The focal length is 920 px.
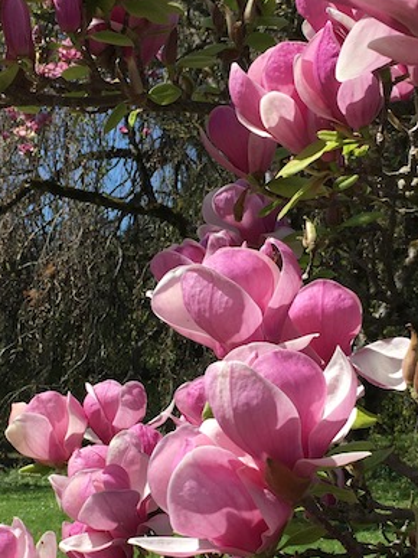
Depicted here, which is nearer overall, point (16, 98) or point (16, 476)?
point (16, 98)

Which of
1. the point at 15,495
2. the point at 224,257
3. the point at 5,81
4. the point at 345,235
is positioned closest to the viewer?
the point at 224,257

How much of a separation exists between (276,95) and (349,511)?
1.50 feet

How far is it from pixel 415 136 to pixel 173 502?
62 cm

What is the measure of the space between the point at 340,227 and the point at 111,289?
6.87 metres

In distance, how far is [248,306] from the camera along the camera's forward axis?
2.27 feet

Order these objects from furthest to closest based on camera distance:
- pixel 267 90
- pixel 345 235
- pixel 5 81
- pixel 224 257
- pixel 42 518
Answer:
pixel 42 518 → pixel 345 235 → pixel 5 81 → pixel 267 90 → pixel 224 257

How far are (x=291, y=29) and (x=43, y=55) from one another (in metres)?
0.89

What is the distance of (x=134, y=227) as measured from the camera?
26.0 feet

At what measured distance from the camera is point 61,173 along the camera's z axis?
7.49 m

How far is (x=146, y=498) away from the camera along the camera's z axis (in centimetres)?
94

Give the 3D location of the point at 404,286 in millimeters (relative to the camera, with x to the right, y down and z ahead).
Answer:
(530, 20, 2499)

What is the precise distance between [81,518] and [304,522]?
236mm

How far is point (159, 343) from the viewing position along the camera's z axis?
8526mm

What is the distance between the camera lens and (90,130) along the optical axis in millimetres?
7572

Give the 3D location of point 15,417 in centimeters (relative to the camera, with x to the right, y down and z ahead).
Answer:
(-24, 17, 115)

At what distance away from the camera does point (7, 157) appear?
782 cm

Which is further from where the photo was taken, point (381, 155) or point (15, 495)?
point (15, 495)

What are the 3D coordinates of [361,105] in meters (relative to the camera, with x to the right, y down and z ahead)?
(0.13, -0.15, 0.82)

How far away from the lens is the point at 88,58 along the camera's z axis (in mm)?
1132

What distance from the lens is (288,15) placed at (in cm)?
320

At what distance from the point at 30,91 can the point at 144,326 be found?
7.22 m

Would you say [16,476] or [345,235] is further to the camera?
[16,476]
